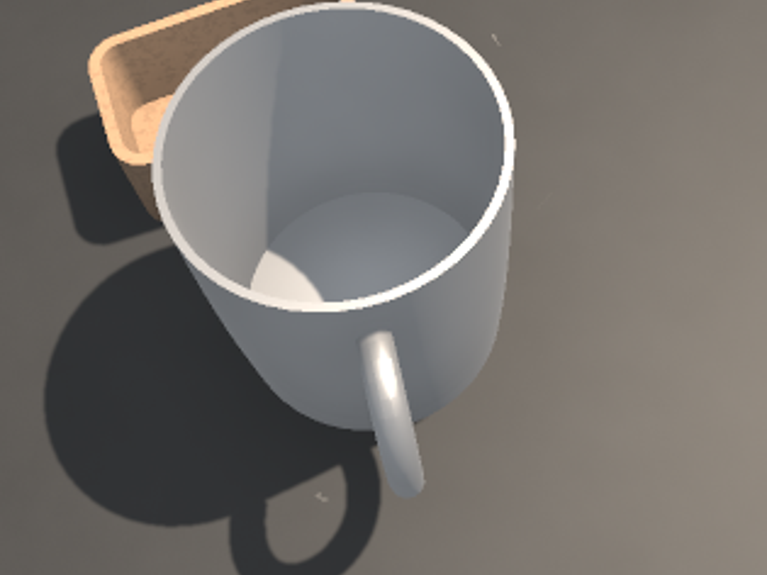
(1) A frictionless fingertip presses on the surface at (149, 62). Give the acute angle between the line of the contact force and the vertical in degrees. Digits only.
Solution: 90
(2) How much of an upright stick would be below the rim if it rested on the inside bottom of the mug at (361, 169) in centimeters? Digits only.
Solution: 10.1
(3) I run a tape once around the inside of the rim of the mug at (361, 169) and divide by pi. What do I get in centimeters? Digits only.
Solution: 9.2
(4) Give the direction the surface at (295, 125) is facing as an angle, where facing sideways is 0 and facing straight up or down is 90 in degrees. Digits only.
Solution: 1
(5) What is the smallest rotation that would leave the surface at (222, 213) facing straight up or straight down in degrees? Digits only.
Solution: 88
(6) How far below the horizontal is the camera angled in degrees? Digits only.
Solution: 65
